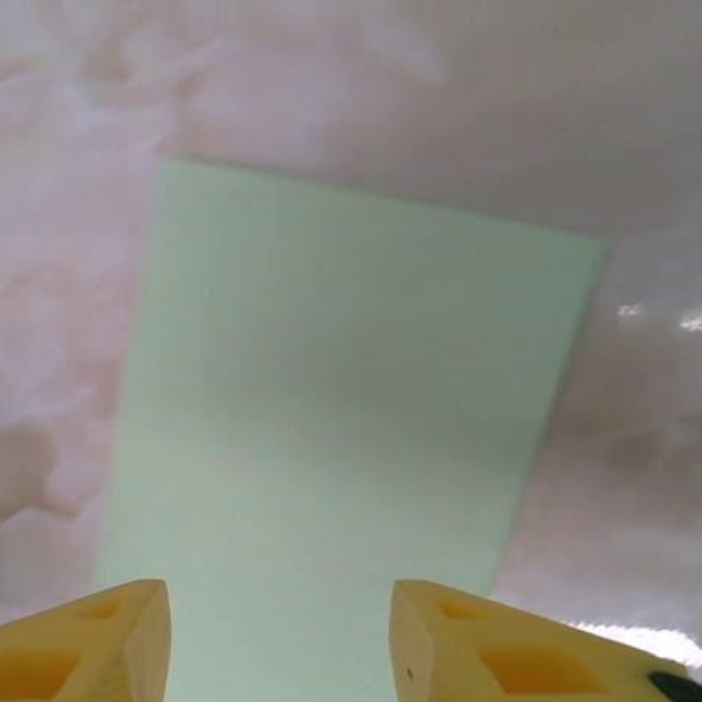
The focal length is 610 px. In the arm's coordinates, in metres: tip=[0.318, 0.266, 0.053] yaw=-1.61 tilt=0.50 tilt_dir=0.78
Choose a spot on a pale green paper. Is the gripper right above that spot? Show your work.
Pale green paper: at (347, 355)
Going straight down, the gripper lands at: (354, 516)
Error right in the image ≈ -0.001 m
Error up in the image ≈ 0.036 m
Image right, in the arm's axes = (cos(yaw), sin(yaw)) = (cos(-1.61), sin(-1.61)) = (-0.039, -0.999)
Image up, in the arm's axes = (-sin(yaw), cos(yaw)) = (0.999, -0.039)
Move = error right × image right + error up × image up = -0.001 × (-0.039, -0.999) + 0.036 × (0.999, -0.039) = (0.036, 0.000) m
New position = tip + move = (0.318, 0.266) + (0.036, 0.000) = (0.354, 0.266) m
Distance to move = √(0.036² + 0.000²) = 0.036 m
Lined up (within 0.02 m)? 0.036 ≥ 0.02, so no
